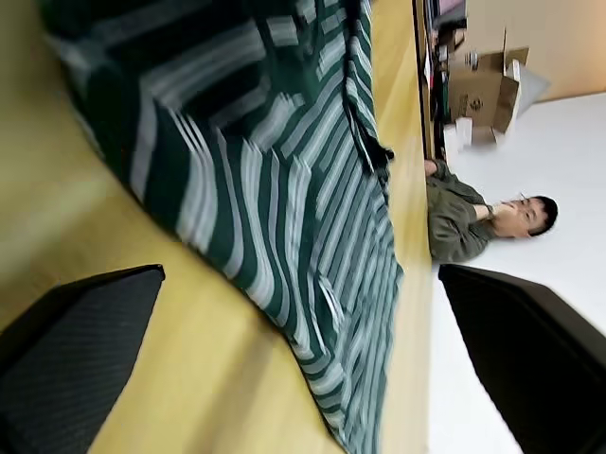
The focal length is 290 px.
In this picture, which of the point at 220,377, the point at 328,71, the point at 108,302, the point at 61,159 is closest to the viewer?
the point at 108,302

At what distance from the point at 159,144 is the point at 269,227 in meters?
0.076

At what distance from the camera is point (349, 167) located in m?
0.294

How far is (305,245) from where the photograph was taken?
210 millimetres

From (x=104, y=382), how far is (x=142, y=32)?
0.382 ft

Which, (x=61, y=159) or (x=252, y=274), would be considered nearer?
(x=61, y=159)

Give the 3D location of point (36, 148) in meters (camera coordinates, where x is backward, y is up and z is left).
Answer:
(-0.084, 0.029, 0.079)

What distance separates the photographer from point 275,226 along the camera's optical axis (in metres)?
0.178

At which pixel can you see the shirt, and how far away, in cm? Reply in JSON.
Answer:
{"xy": [283, 188], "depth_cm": 18.6}

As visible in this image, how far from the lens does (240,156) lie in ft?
0.498

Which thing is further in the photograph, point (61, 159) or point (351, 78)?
point (351, 78)

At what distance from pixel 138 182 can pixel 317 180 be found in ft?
0.465

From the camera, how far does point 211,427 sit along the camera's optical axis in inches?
5.45

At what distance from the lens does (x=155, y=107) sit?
11.2cm

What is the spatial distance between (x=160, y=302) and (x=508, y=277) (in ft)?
0.397

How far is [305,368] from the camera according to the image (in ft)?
0.692

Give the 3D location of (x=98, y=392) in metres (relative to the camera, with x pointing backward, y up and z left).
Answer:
(-0.064, -0.033, 0.046)

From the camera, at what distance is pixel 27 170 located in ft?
0.270
